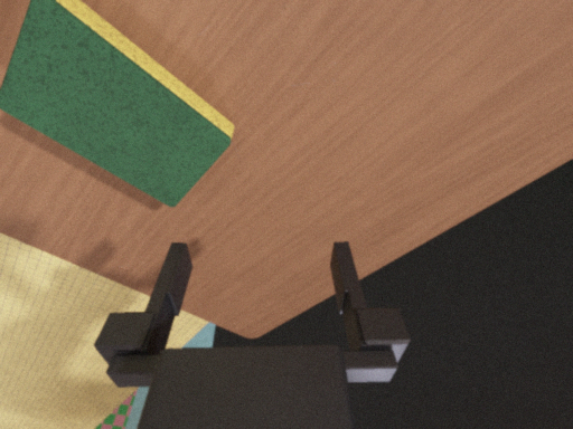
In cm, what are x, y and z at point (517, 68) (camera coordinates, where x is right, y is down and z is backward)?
(14.6, -9.2, -18.5)

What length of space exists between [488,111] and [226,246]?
0.761 ft

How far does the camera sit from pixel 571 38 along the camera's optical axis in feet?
0.575

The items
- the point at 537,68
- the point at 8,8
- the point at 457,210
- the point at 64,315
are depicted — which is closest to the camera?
the point at 8,8

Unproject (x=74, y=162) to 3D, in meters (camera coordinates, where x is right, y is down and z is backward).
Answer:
(-0.155, -0.038, -0.214)

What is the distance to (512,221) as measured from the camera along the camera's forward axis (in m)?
0.465

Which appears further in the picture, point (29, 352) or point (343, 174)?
point (29, 352)

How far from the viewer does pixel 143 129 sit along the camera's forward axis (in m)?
0.173

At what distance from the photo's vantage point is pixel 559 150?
22.4 cm

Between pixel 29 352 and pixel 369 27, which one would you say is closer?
pixel 369 27

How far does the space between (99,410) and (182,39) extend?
649 mm

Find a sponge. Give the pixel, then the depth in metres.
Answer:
(110, 101), 0.162 metres

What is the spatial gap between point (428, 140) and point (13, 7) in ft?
0.854

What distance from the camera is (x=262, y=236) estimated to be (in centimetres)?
26.9

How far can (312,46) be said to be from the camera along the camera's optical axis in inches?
6.79

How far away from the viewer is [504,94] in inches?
7.68

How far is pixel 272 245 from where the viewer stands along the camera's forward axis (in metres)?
0.277

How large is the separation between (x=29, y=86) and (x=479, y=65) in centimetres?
25.9
